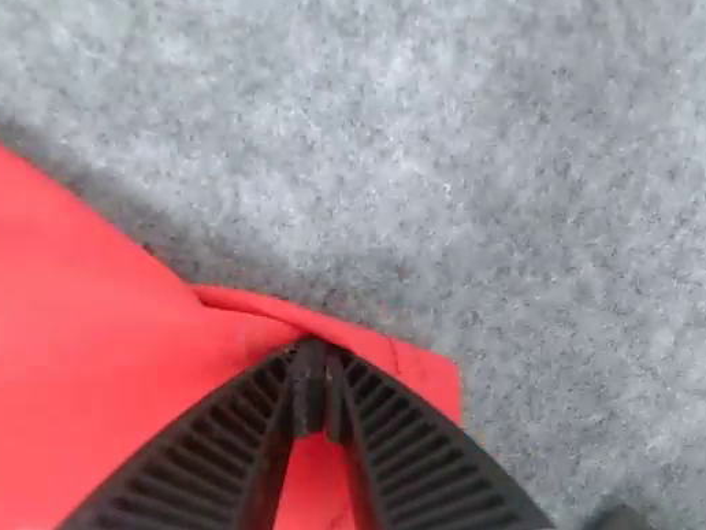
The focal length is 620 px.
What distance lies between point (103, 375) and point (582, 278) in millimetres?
114

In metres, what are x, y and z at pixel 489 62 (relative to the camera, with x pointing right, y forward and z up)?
(0.031, 0.141, 0.047)

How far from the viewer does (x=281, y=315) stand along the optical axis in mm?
128

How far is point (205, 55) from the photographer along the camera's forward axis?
0.13m

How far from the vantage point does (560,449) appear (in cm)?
16.2

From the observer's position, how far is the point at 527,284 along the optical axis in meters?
0.15

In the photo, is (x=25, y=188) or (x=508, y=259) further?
(x=508, y=259)

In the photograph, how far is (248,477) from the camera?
3.65 inches

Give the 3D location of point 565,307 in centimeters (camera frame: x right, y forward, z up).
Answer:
(5.4, 15.6, -1.1)

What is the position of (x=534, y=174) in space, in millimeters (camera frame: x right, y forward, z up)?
(44, 148, 22)

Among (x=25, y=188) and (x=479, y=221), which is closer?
(x=25, y=188)

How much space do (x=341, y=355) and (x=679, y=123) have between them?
4.18 inches

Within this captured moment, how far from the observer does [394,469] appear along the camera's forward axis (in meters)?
0.10

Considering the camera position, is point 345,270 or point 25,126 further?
point 345,270

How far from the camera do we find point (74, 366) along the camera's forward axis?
12.2 centimetres

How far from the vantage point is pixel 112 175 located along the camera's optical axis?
0.12 metres

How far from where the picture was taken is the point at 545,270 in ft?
0.50

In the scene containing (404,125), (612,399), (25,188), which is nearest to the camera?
(25,188)

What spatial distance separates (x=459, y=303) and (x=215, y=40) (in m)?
0.08

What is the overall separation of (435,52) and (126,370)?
0.310 feet

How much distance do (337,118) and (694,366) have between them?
12.0 centimetres

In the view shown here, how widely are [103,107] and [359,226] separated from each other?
5.8 cm

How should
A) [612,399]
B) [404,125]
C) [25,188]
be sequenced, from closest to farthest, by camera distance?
[25,188] < [404,125] < [612,399]
